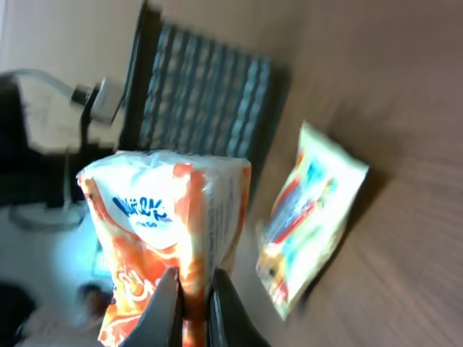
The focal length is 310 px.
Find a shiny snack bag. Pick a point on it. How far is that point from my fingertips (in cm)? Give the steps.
Where the fingertips would meet: pixel (195, 287), depth ≈ 9.5 cm
Shiny snack bag: pixel (302, 232), depth ≈ 35.2 cm
Forward = object depth − fingertip depth = 35.2 − 9.5 = 25.7 cm
Right of the fingertips ≈ 12.0 cm
Down from the fingertips ≈ 3.4 cm
Total distance = √(forward² + right² + down²) = √(25.7² + 12.0² + 3.4²) = 28.6 cm
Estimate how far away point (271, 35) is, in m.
0.730
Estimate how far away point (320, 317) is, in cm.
33.9
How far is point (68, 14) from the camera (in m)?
0.900
